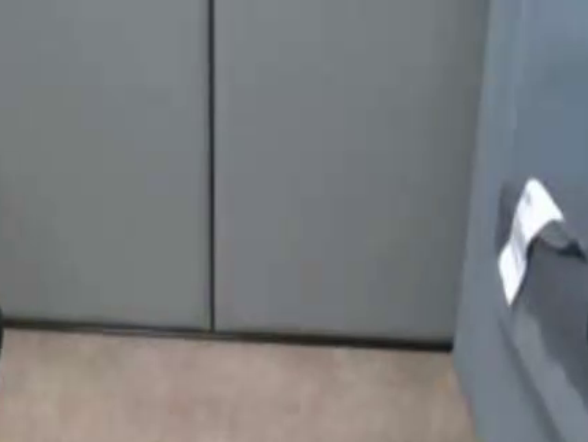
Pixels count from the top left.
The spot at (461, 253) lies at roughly 112 centimeters from the camera.
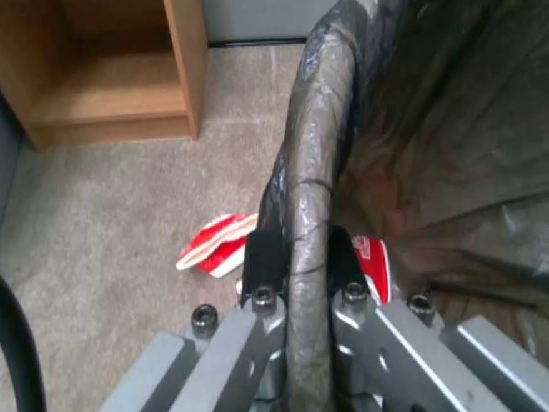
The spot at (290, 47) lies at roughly 94 centimeters from the camera.
